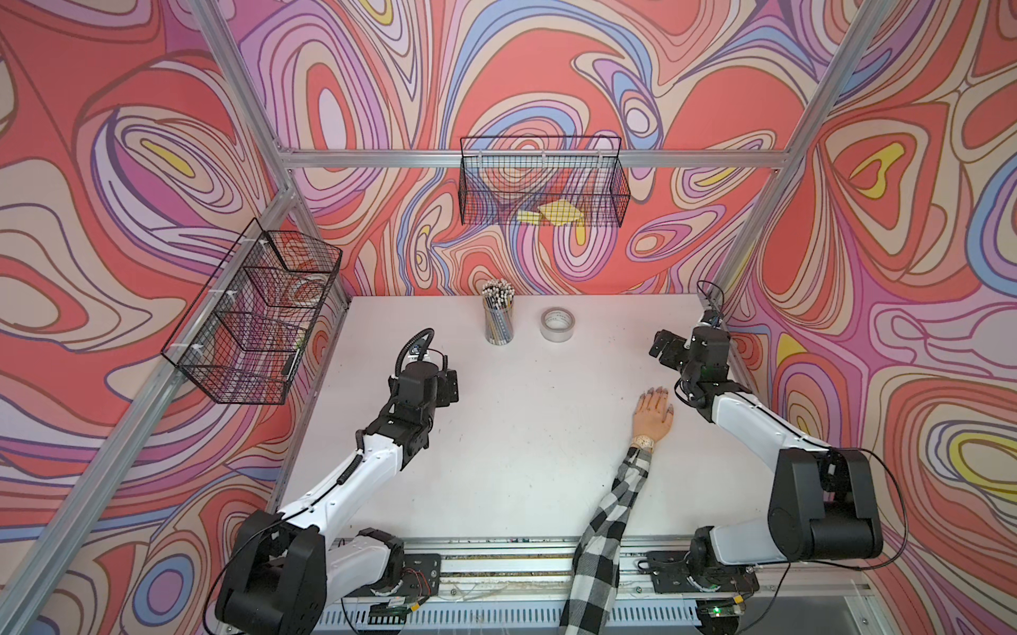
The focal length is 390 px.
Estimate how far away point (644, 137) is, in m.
0.909
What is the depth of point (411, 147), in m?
0.918
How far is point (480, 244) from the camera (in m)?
1.121
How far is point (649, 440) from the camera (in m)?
0.874
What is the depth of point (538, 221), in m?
0.862
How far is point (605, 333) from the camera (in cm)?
115.0
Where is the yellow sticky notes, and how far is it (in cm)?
(557, 212), 93.2 cm
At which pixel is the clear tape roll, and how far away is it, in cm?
(556, 324), 115.1 cm
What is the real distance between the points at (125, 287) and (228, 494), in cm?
43.7
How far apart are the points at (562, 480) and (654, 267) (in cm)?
70.4
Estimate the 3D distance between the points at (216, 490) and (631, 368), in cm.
96.8
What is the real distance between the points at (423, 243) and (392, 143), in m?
0.280
